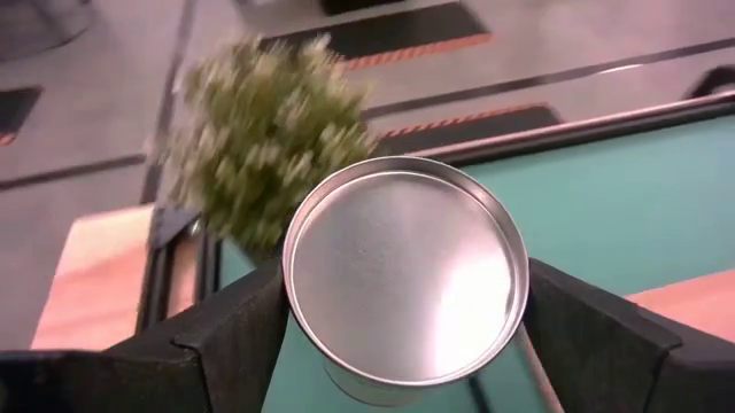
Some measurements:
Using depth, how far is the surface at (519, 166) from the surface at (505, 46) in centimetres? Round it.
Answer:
201
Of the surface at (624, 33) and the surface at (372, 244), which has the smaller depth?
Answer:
surface at (372, 244)
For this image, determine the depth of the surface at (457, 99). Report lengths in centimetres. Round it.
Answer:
189
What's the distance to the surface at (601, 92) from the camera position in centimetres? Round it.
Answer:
186
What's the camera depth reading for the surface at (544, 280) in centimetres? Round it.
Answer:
9
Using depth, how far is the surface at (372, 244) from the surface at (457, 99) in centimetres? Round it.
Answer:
193
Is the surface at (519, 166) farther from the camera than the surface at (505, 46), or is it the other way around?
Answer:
surface at (505, 46)
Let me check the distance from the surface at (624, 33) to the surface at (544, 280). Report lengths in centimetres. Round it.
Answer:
275
